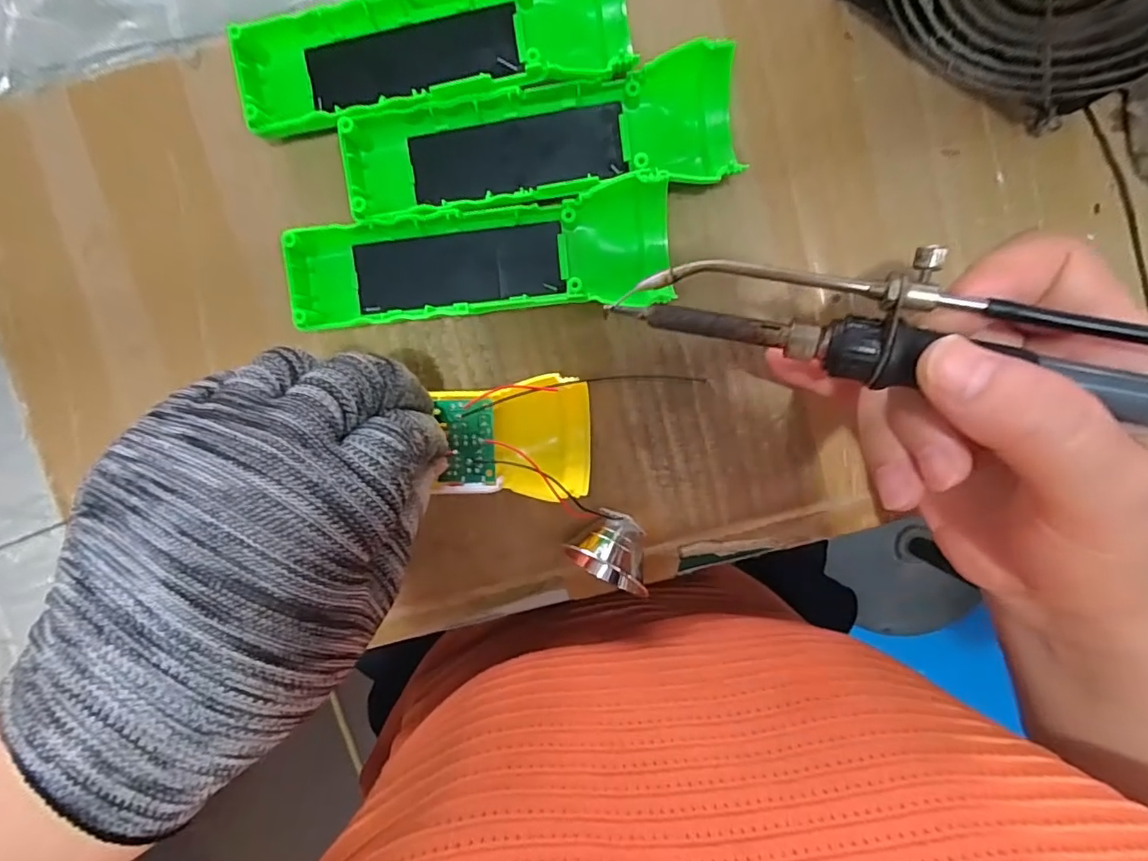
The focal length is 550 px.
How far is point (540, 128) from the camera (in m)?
0.218
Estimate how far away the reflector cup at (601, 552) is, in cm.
24.4
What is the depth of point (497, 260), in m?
0.223
